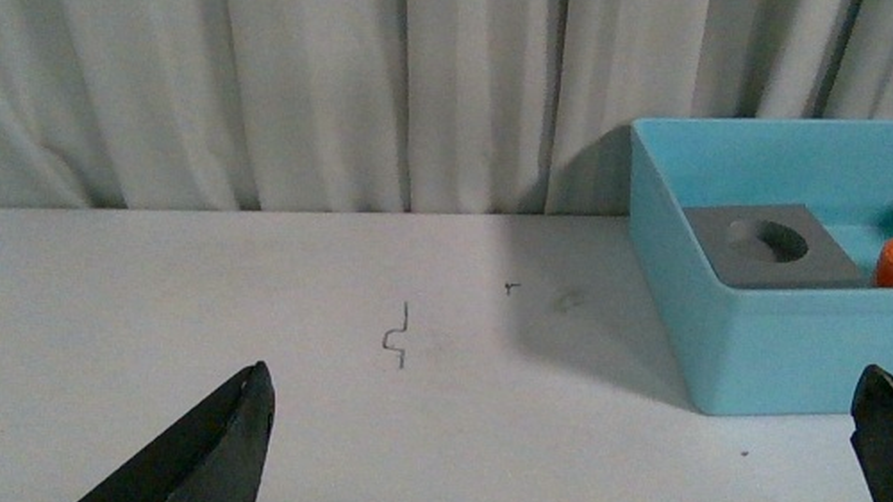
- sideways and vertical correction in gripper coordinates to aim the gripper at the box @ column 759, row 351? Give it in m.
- 0.150 metres right, 0.198 metres down
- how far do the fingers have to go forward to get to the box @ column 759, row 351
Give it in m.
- 0.239 metres
